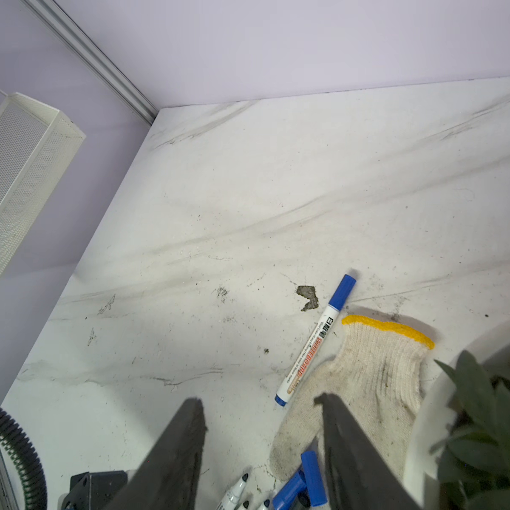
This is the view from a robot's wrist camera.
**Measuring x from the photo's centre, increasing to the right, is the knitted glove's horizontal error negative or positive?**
positive

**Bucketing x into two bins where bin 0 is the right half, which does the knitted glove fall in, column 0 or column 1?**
column 0

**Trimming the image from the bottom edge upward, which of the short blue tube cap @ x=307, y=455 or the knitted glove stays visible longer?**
the knitted glove

